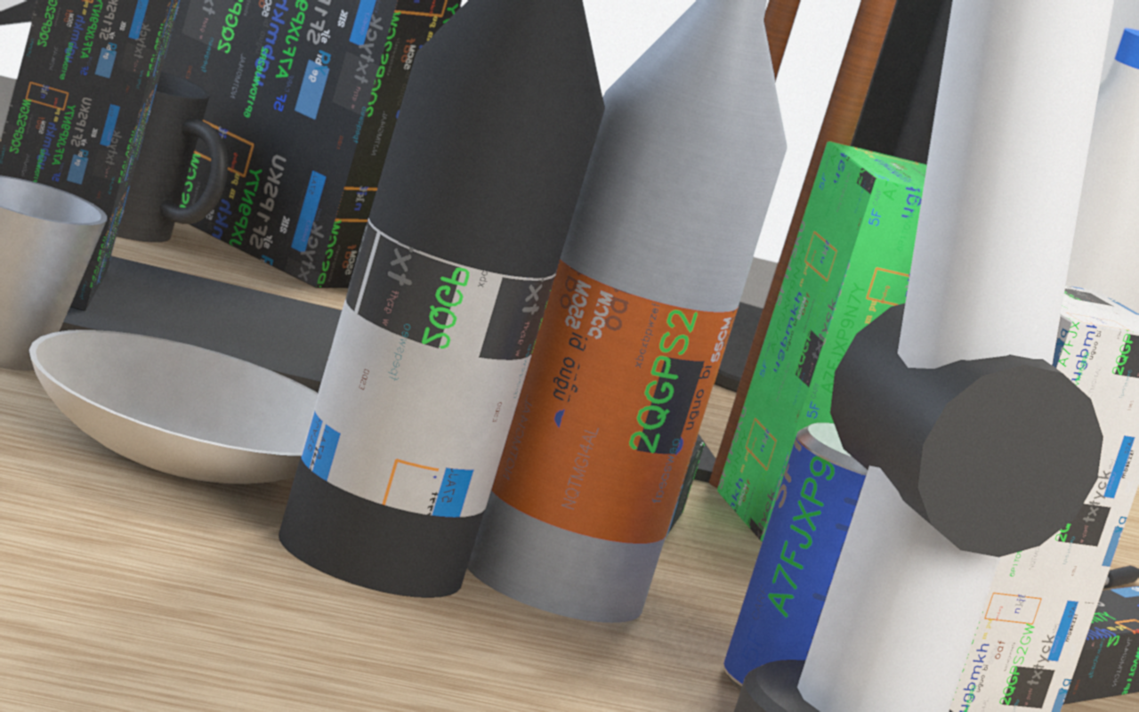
- I'd like the distance from the camera to the surface at <1066, 637>.
- ~1.71 m
- Between the surface at <994, 319> and the plug at pixel <1121, 576>, what's closest to the camera?
- the surface at <994, 319>
- Depth to the bowl at pixel <177, 404>, please.
- ~1.78 m
- Which of the surface at <862, 288> and the surface at <16, 607> is at the greater distance from the camera?
- the surface at <862, 288>
- If I'm looking through this camera, how far away is the surface at <866, 60>?
- ~1.90 m
- Say the depth of the surface at <279, 677>.
- ~1.48 m
